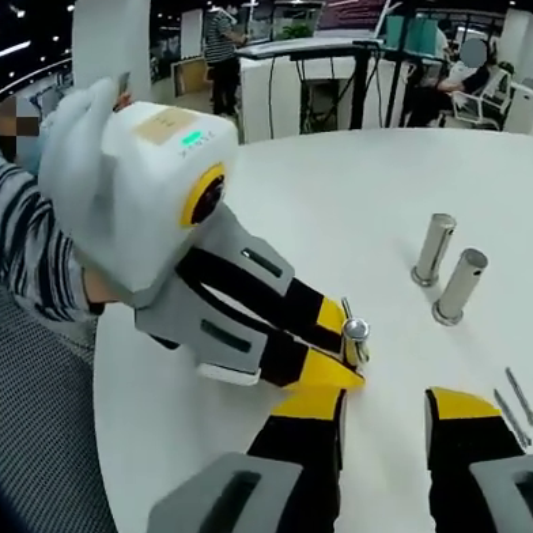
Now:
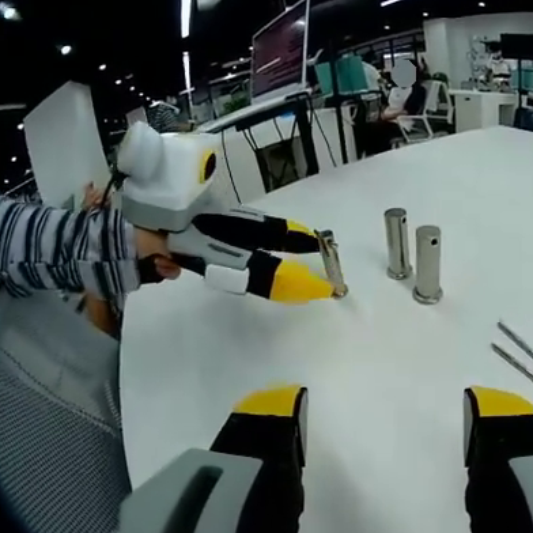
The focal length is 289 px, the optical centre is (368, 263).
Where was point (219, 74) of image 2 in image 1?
out of view
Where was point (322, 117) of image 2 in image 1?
[381, 69]
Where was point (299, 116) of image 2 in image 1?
[360, 63]
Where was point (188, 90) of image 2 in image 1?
[251, 4]
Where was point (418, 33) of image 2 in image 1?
[498, 17]
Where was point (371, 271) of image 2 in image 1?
[397, 264]
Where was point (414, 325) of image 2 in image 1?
[425, 344]
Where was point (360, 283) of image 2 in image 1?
[383, 274]
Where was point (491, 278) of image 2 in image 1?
[512, 314]
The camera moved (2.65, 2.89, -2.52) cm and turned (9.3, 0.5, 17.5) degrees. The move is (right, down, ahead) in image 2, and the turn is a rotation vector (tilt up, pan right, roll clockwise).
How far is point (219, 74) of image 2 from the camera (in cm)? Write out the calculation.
Same point in image 1: out of view, so can't triangulate
Depth by eye: about 375.4 cm
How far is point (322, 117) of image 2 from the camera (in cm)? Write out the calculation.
Same point in image 1: (381, 69)
Lens distortion: too large to triangulate
Depth by eye: about 184.6 cm
